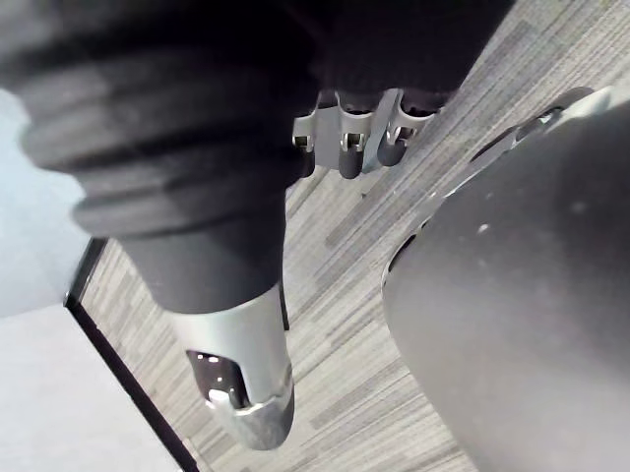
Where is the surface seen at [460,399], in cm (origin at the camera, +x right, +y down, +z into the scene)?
(7.8, 7.8, 15.2)

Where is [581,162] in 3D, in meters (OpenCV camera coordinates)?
(0.107, -0.033, 0.116)

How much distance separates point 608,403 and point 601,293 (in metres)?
0.04

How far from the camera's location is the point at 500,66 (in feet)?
1.47

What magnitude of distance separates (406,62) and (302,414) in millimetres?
823

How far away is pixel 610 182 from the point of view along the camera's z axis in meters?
0.11

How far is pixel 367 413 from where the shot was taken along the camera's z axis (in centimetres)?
66.5

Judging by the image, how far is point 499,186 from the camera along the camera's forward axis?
14.9 centimetres

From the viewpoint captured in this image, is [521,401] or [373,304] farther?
[373,304]

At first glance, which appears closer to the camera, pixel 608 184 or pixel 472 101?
pixel 608 184

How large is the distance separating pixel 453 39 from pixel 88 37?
66 millimetres

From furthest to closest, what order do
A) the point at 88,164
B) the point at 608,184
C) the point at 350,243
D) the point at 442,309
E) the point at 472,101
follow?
the point at 350,243 > the point at 472,101 > the point at 442,309 > the point at 608,184 > the point at 88,164

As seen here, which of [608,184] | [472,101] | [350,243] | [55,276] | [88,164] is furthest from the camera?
[55,276]

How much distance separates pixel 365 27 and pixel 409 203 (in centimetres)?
52.6

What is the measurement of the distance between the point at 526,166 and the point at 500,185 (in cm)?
1.3

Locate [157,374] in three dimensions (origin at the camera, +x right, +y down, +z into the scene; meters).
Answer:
(-0.479, 0.413, 0.966)

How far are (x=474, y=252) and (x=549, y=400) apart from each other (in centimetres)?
6.7

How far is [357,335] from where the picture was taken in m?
0.64

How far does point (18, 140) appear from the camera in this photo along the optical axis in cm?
57.6

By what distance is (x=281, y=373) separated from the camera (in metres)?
0.07

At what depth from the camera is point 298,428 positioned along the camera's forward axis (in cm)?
75.9

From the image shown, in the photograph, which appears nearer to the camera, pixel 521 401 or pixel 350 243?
pixel 521 401

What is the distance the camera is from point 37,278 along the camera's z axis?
858 millimetres
